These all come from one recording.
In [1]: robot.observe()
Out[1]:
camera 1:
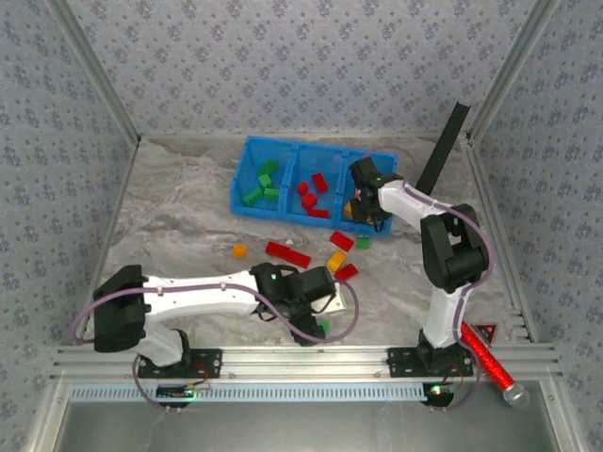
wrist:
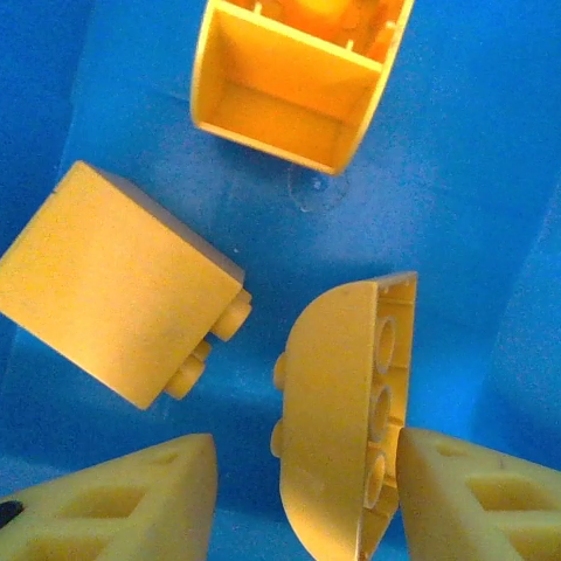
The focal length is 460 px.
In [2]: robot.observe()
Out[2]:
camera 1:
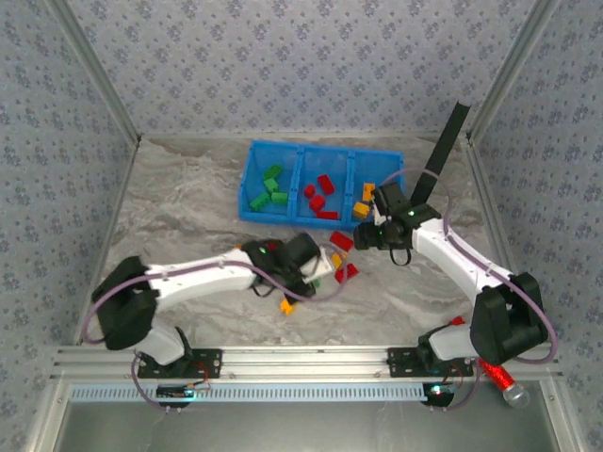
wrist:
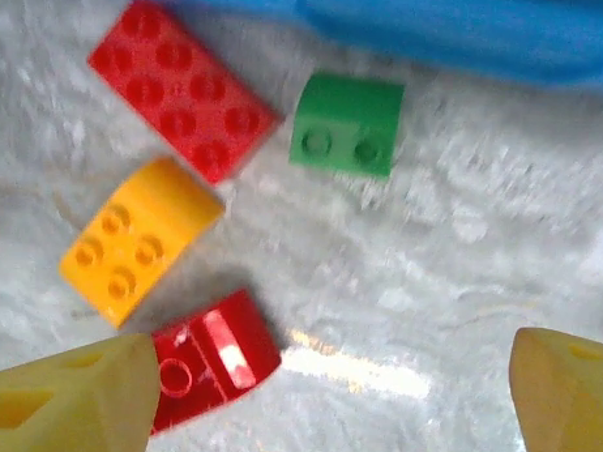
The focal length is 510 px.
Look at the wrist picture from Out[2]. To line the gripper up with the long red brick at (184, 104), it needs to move 5.0cm left.
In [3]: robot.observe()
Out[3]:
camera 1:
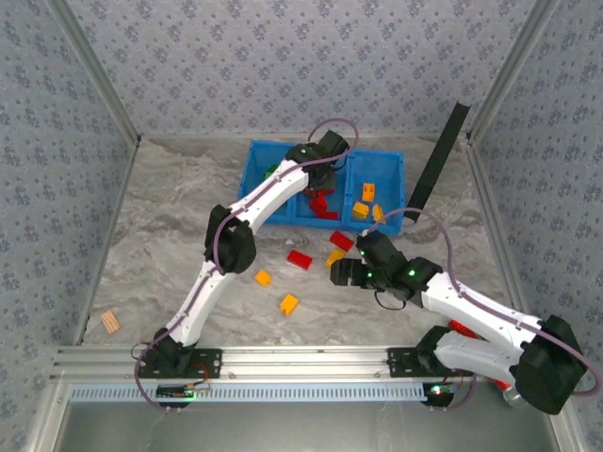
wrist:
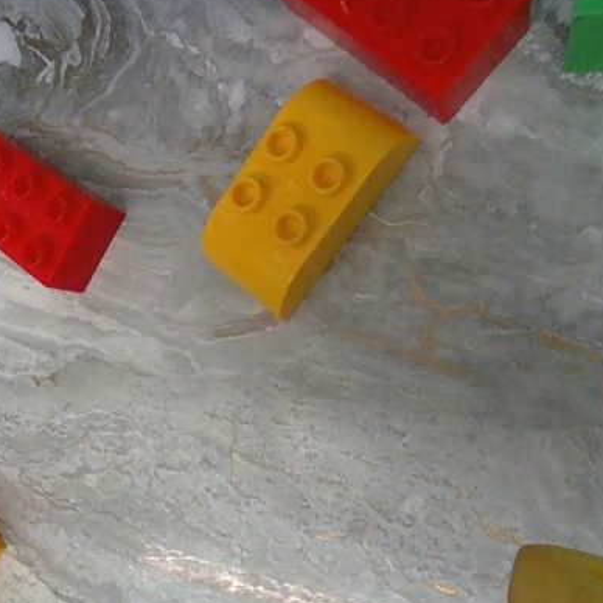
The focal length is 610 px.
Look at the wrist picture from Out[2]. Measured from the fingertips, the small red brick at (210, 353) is 9.7cm away.
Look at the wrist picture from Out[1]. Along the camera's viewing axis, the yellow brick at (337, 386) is 8.5cm out.
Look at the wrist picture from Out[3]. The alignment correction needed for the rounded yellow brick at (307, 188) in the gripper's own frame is 1.6cm right and 4.2cm up.
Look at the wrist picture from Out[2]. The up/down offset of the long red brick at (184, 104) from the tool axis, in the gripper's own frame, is 1.6cm up.
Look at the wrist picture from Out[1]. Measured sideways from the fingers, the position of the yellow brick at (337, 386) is 0.5cm right.
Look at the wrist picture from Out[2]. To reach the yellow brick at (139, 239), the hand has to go left.
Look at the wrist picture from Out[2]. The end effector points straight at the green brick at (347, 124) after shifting 0.5cm right and 1.7cm up.
